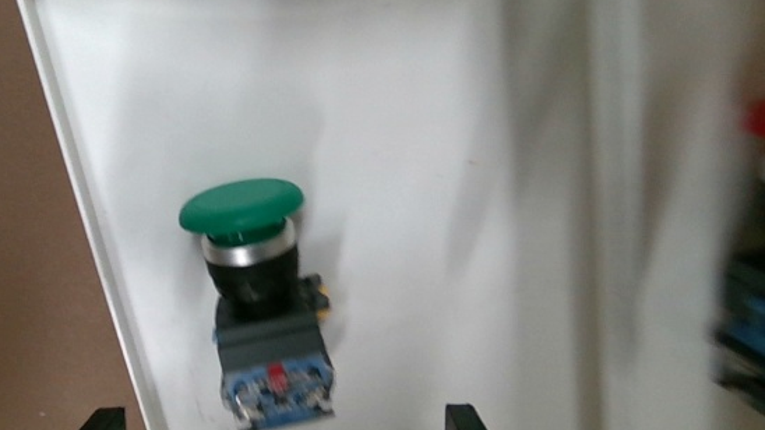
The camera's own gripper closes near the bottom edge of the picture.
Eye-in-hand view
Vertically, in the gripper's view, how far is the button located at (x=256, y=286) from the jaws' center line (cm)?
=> up 3.2
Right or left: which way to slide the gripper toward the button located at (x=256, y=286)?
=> left
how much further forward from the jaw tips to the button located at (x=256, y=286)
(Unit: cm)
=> 3.1
